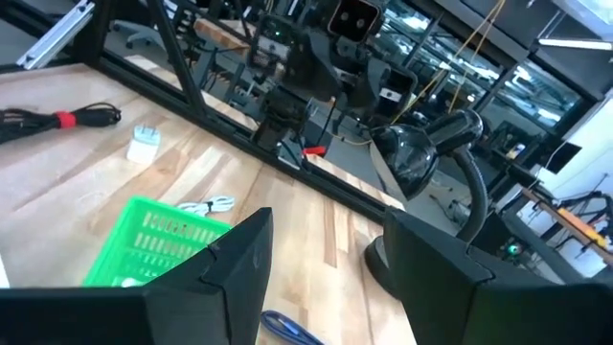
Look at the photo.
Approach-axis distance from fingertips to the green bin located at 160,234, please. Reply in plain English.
To be level with the green bin located at 160,234, the gripper must still advance 6.8 in.
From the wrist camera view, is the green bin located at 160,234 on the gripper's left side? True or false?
True
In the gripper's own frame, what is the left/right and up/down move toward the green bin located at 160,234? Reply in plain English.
Aligning the claw with the green bin located at 160,234 in the gripper's frame takes 6.1 in left and 4.5 in down.
